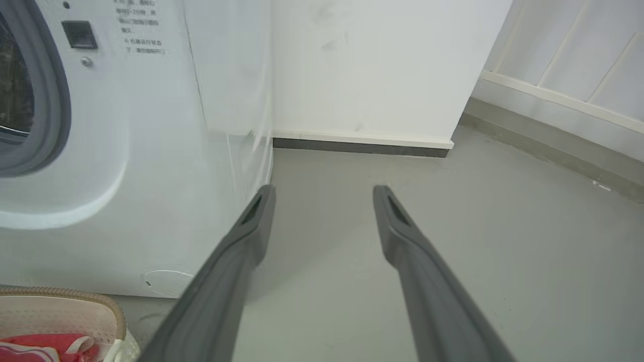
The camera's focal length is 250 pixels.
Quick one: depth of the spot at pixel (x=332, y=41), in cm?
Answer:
75cm.
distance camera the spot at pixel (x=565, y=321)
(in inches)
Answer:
21in.
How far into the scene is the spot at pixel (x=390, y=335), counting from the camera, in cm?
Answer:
48cm.
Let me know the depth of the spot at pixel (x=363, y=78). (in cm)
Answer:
82cm.
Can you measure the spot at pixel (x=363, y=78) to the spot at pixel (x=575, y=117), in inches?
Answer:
47in.
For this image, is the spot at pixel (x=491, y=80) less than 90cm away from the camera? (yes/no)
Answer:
No.
